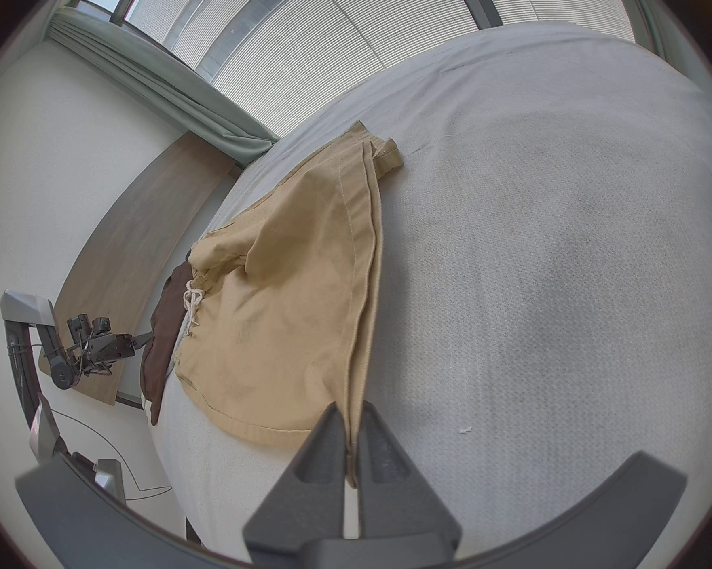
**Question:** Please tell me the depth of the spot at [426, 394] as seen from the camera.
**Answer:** 3.4 inches.

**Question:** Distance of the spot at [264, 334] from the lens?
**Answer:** 6.3 inches.

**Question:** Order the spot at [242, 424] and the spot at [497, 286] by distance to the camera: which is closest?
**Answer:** The spot at [497, 286].

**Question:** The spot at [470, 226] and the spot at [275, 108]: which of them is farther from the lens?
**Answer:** The spot at [275, 108].

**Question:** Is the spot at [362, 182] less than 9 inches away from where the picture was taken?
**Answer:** Yes.

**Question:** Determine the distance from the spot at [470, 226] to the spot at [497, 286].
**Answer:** 1.6 inches.

